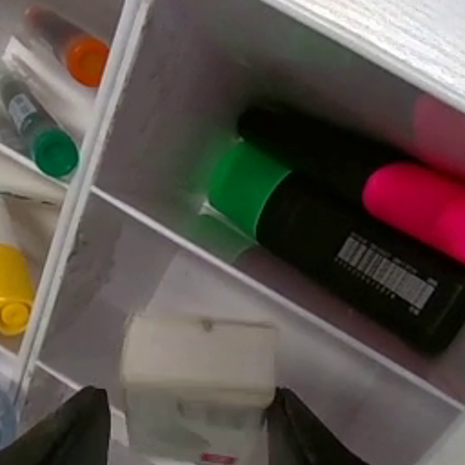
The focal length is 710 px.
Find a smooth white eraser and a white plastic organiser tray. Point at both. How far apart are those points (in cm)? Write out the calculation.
Smooth white eraser: at (198, 375), depth ≈ 12.8 cm
White plastic organiser tray: at (180, 53), depth ≈ 15.3 cm
Difference across the image ≈ 6.8 cm
Depth difference = 15.3 − 12.8 = 2.5 cm
Distance = √(difference across the image² + depth difference²) = √(6.8² + 2.5²) = 7.2 cm
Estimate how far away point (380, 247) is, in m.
0.19
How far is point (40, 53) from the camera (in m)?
0.26
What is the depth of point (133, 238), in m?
0.20
